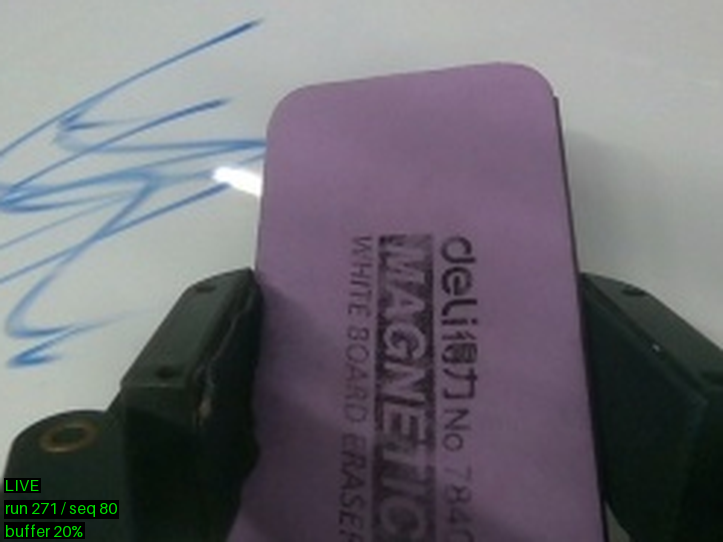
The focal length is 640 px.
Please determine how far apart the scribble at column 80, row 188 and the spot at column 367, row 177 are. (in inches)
3.5
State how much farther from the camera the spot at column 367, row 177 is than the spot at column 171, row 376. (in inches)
1.0
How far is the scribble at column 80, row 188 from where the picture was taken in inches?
6.0
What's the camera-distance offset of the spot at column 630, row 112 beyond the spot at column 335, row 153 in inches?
1.6
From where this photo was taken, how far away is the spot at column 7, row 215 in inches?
6.0
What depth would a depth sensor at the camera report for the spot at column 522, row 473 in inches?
3.0
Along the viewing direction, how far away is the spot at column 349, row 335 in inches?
3.4
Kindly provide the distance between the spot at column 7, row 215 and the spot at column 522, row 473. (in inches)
5.3
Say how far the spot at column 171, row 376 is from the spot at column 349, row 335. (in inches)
1.0
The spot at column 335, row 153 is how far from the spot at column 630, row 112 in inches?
2.9
